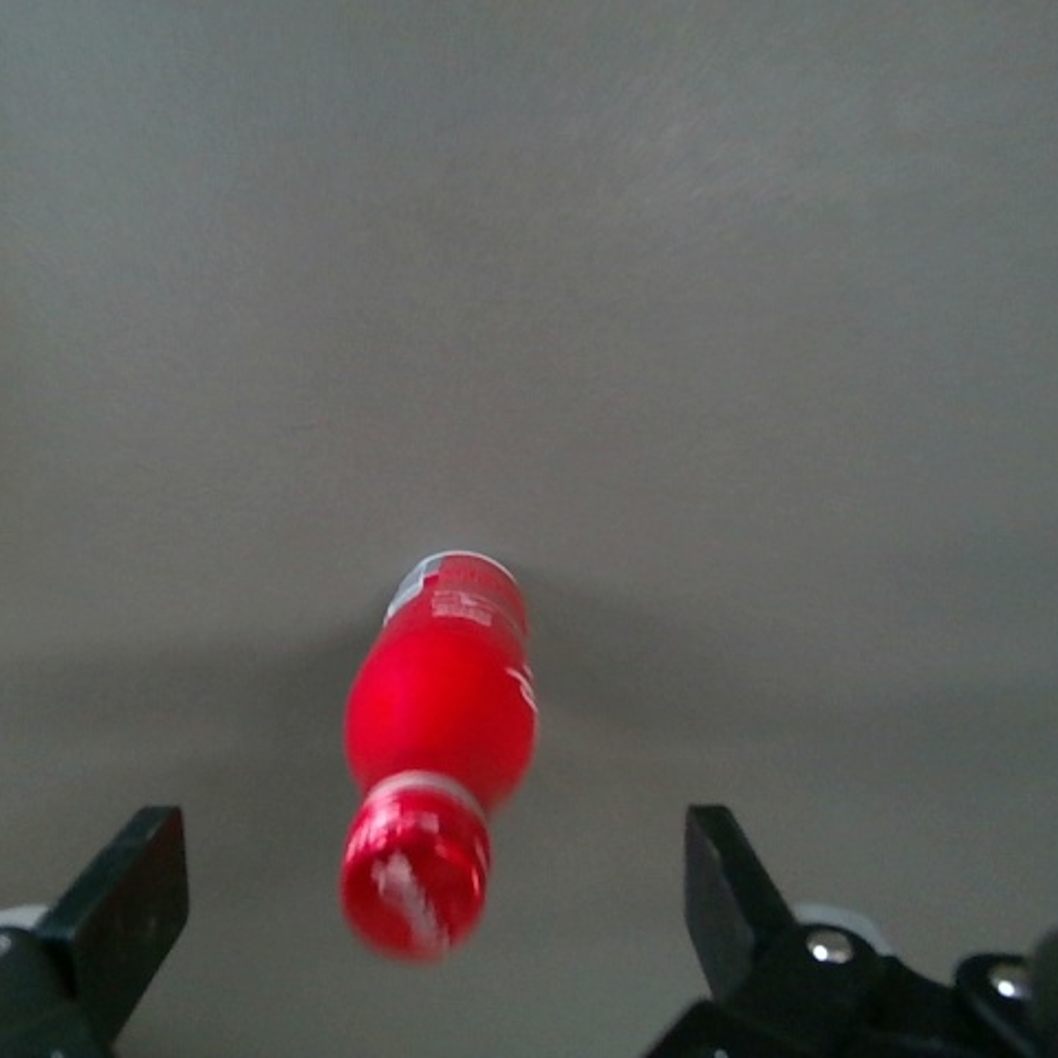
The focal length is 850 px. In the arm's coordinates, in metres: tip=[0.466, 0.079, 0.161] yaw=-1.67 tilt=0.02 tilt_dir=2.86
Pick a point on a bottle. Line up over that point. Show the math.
Bottle: at (441, 715)
Spot straight below the gripper: (426, 822)
Offset right in the image ≈ 0.001 m
Offset up in the image ≈ 0.007 m
Image right, in the arm's axes = (cos(yaw), sin(yaw)) = (cos(-1.67), sin(-1.67)) = (-0.099, -0.995)
Image up, in the arm's axes = (-sin(yaw), cos(yaw)) = (0.995, -0.099)
Move = offset right × image right + offset up × image up = 0.001 × (-0.099, -0.995) + 0.007 × (0.995, -0.099) = (0.007, -0.002) m
Goal = tip + move = (0.466, 0.079) + (0.007, -0.002) = (0.473, 0.077) m
Distance to move = √(0.007² + (-0.002)²) = 0.007 m
Already lined up (within 0.02 m)? 0.007 < 0.02, so yes
